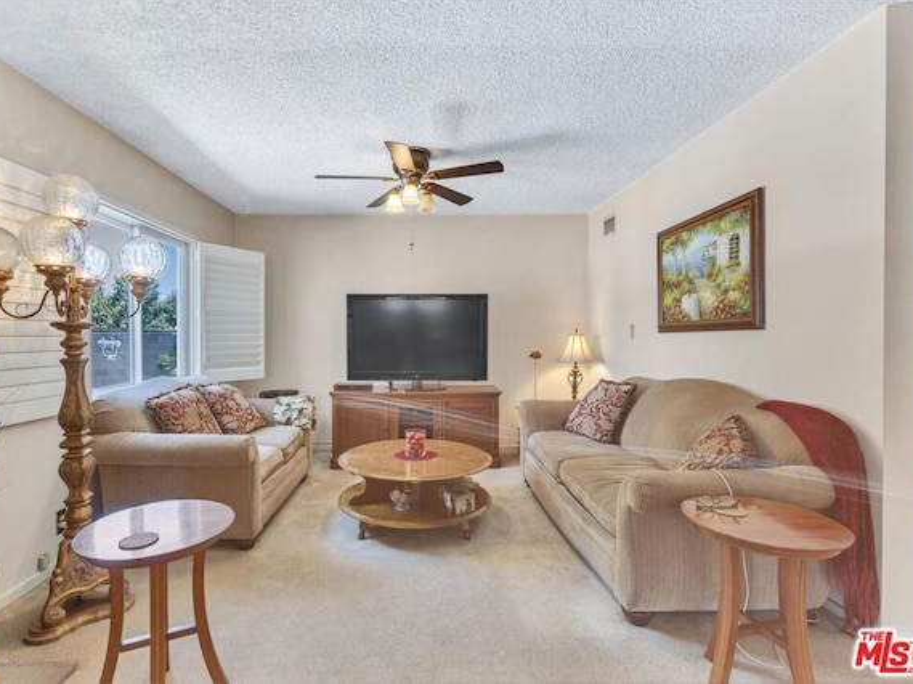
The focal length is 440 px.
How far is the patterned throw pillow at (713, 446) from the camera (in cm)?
202.3
